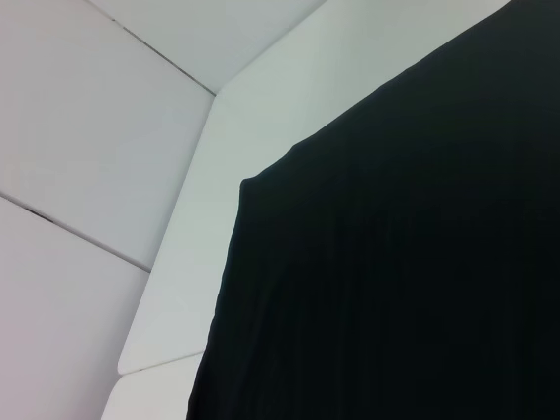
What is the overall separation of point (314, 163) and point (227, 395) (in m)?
0.275

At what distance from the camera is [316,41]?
0.883 metres

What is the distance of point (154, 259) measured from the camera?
0.969 metres

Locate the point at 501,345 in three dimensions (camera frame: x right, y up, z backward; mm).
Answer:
(142, -87, -386)

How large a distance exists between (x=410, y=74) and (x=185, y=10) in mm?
490

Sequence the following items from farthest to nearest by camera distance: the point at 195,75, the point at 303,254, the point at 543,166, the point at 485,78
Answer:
the point at 195,75, the point at 303,254, the point at 485,78, the point at 543,166

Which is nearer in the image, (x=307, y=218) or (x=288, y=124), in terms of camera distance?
(x=307, y=218)

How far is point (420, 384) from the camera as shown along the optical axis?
42.2 cm

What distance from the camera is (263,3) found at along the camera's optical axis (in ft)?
3.109

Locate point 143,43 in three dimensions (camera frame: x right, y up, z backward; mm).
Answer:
(-236, 289, -1052)

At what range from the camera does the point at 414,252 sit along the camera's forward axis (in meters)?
0.493

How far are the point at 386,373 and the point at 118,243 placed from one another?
59.0 centimetres

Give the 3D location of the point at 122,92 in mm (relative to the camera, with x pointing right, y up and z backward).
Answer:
(-262, 196, -1005)

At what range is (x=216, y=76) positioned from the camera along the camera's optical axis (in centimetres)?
109.9

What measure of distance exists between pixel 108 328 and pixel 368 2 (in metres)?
0.592

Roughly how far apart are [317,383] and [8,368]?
18.85 inches

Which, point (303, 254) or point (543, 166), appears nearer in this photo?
point (543, 166)

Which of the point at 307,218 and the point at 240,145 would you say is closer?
the point at 307,218

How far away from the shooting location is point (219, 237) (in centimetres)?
81.4

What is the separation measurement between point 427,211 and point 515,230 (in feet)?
0.303

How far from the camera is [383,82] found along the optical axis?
673 millimetres

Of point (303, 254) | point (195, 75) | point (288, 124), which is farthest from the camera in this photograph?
point (195, 75)

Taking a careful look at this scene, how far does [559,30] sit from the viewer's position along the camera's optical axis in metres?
0.490
